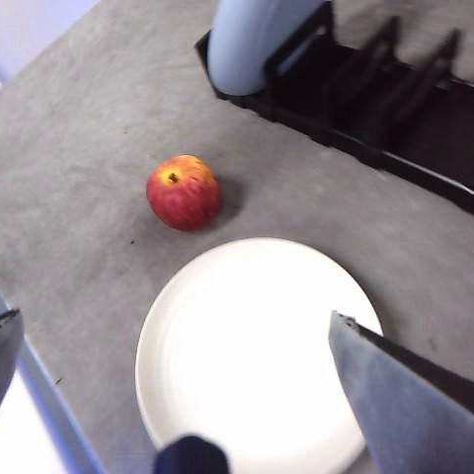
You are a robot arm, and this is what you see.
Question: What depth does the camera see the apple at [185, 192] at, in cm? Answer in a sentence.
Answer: The z-distance from the camera to the apple at [185, 192] is 42.3 cm.

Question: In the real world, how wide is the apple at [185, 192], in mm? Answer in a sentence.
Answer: The width of the apple at [185, 192] is 78 mm.

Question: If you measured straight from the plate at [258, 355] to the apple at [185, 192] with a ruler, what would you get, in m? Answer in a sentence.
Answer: The distance separating the plate at [258, 355] and the apple at [185, 192] is roughly 0.162 m.

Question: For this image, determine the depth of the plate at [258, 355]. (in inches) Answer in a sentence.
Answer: The depth of the plate at [258, 355] is 14.8 in.

